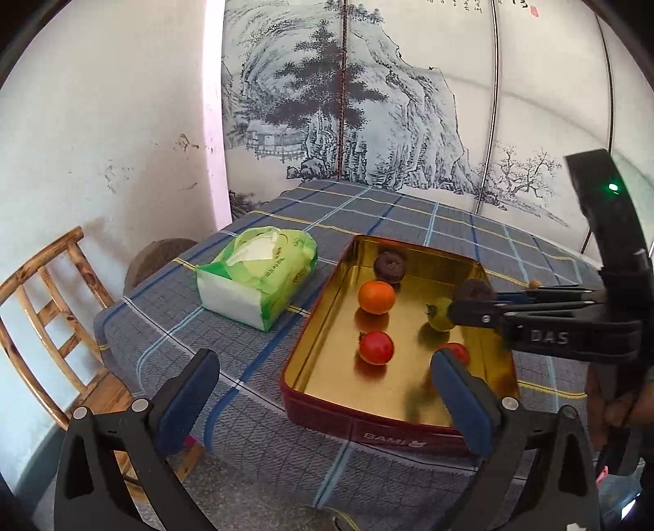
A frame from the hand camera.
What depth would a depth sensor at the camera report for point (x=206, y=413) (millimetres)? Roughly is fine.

166 millimeters.

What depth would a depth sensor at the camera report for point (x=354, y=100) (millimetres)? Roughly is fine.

651 millimeters.

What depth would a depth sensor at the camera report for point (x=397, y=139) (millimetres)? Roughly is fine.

688 millimeters.

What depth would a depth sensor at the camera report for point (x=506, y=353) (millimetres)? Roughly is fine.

167 millimeters.

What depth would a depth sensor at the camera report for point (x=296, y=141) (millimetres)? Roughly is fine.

786 millimeters.

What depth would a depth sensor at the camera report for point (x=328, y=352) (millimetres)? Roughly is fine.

225 millimeters.

